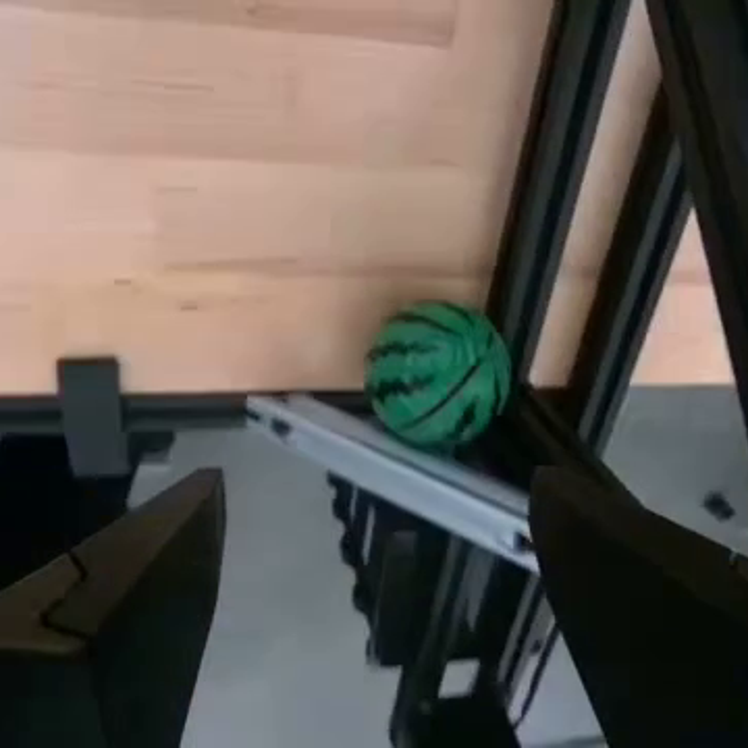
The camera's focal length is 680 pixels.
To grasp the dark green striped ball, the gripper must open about six centimetres.
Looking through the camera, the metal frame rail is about twenty-eight centimetres away.
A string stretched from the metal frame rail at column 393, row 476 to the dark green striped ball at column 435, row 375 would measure five centimetres.
